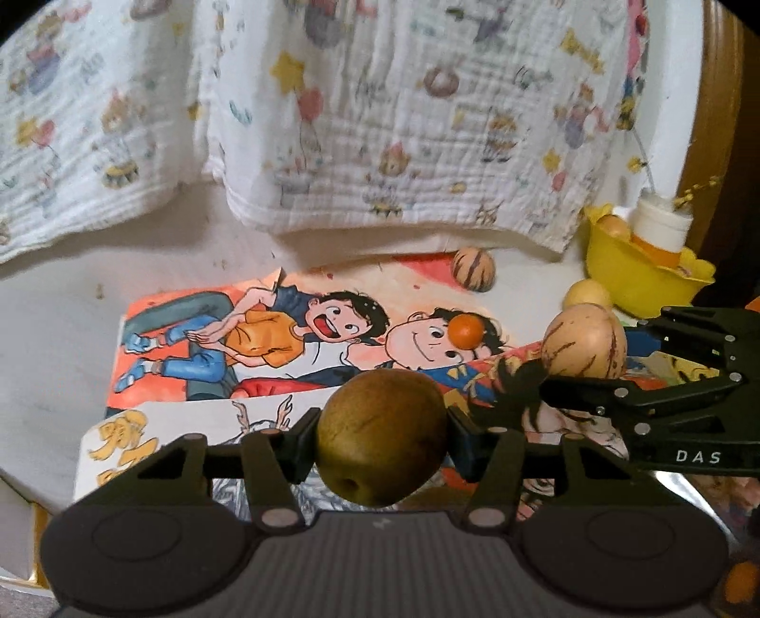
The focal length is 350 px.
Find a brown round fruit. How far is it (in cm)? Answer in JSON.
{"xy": [381, 428], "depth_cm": 11.5}
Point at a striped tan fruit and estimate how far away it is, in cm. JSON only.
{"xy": [584, 342], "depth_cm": 16.0}
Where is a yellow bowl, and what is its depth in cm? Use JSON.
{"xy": [640, 286], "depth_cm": 35.1}
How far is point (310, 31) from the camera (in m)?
0.182
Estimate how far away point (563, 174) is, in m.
0.361
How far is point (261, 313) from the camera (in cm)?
32.9
